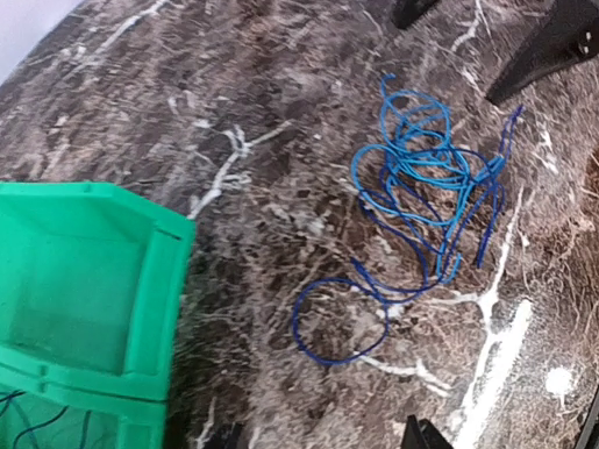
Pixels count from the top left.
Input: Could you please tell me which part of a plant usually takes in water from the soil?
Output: The roots.
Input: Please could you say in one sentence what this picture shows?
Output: The picture shows tangled blue cords on a brown marbled surface beside a green plastic container, with dark gripper parts at the edge.
Input: Next: point x=178, y=38 or point x=302, y=150, which is closer to the camera?
Output: Point x=302, y=150.
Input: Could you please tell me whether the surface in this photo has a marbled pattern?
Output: Yes, it does.
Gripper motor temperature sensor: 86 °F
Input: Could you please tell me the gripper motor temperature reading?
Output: The gripper motor temperature reading is 86 °F.
Input: I want to know how far the point at x=70, y=263 is from the camera.
Output: 28.8 centimeters.
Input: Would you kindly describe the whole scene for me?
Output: A tangle of light blue and dark blue cords lies on a shiny brown surface with white veins. On the left is a green plastic container with divided sections, and the lower section holds some dark strands. Dark gripper parts show at the upper right, and bright light reflects off the surface at the lower right.
Input: Quick one: depth of point x=54, y=264?
Output: 28.8 centimeters.
Input: Check: point x=369, y=296 nearer than 60 centimeters to camera? (Y/N)
Output: Y.
